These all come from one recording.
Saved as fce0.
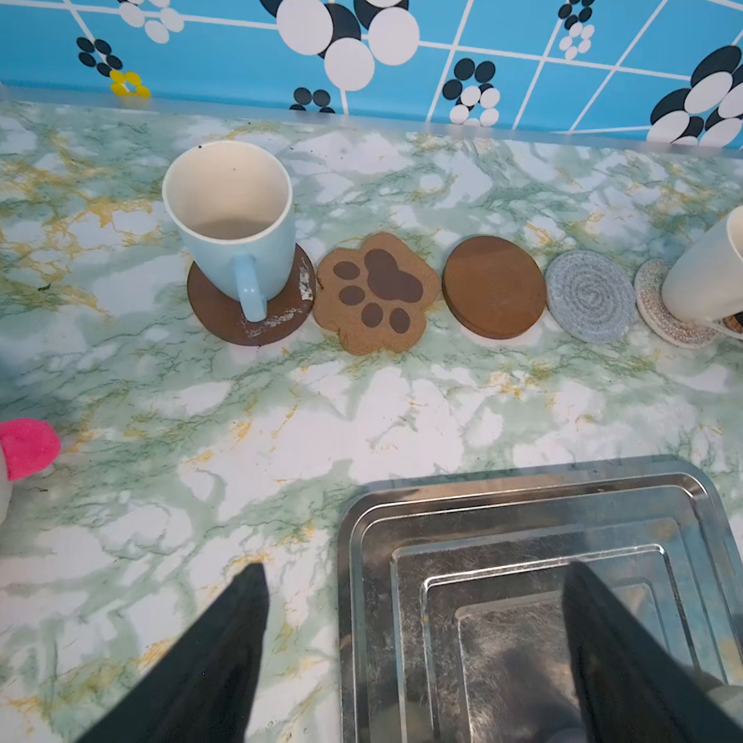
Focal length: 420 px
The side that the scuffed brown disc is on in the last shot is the right.
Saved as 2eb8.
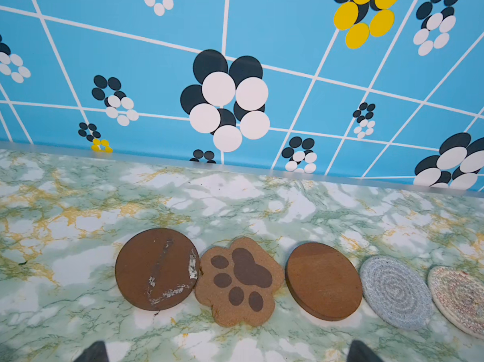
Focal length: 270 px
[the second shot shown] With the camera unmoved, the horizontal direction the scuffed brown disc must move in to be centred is right.
